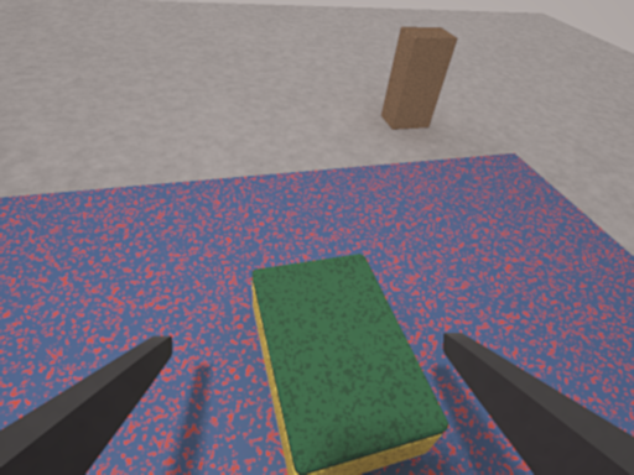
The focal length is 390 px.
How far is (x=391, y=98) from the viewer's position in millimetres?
2330

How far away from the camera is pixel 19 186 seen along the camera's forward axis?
168.6 centimetres

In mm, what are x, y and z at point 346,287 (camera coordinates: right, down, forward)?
(16, 28, 215)

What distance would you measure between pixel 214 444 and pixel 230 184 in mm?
201

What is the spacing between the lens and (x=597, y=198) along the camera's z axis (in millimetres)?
2059

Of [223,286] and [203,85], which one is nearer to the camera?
[223,286]

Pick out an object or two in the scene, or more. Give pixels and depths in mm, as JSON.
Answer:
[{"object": "sponge", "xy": [341, 369], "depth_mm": 180}]

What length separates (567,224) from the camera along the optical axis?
33.0cm

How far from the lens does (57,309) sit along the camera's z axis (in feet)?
0.737

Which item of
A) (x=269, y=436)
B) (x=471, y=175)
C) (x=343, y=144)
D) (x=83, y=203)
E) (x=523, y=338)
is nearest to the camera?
(x=269, y=436)

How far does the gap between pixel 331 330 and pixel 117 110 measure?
8.064ft

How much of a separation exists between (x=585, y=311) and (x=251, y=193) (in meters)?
0.255

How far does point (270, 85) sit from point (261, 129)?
1.964 feet

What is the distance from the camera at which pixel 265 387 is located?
204mm

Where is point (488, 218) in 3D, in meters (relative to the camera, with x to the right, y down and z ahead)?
(0.143, -0.016, 0.326)

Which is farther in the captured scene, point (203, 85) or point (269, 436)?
point (203, 85)

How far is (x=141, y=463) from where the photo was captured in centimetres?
17.4

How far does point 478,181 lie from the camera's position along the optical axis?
365 mm
